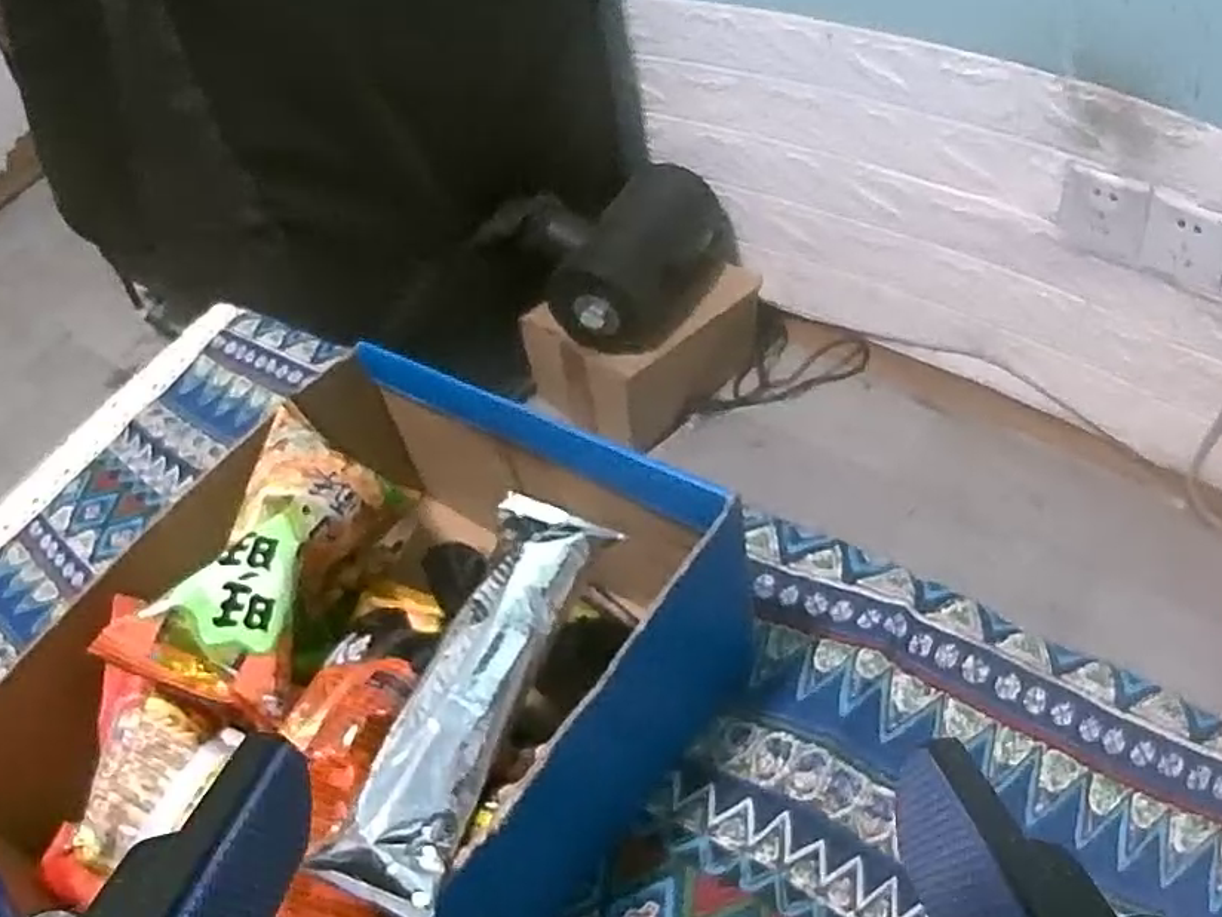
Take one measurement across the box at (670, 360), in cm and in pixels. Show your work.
True size: about 26.8 cm
Opposite edges: (538, 389), (758, 342)
Size in the image = sqrt((758 - 538)^2 + (389 - 342)^2) = 225 px
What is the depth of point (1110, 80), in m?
0.632
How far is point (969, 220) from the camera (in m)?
0.835
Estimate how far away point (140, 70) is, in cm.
62.1
